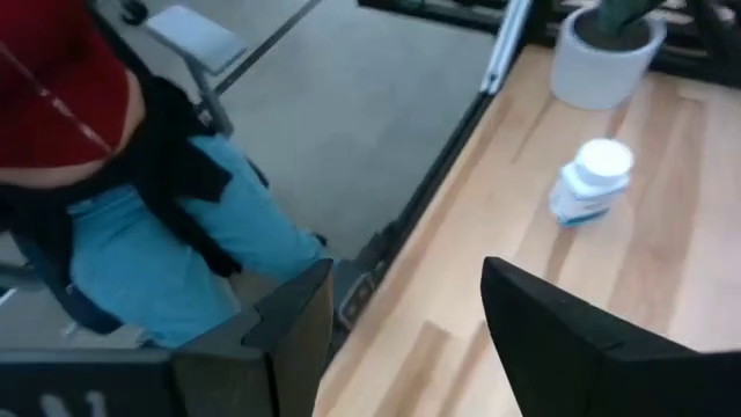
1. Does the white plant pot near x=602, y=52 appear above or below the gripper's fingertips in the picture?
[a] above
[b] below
[a]
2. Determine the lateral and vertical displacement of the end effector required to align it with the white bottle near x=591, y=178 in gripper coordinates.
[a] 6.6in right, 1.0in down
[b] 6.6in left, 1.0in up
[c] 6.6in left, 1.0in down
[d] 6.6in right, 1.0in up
[a]
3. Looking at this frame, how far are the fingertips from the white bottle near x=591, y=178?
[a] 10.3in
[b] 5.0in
[a]
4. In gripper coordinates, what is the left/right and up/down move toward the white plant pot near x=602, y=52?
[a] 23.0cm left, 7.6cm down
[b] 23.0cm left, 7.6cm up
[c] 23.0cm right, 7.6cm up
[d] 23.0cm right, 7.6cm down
[c]
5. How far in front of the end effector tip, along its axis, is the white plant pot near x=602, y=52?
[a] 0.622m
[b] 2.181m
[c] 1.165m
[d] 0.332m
[d]
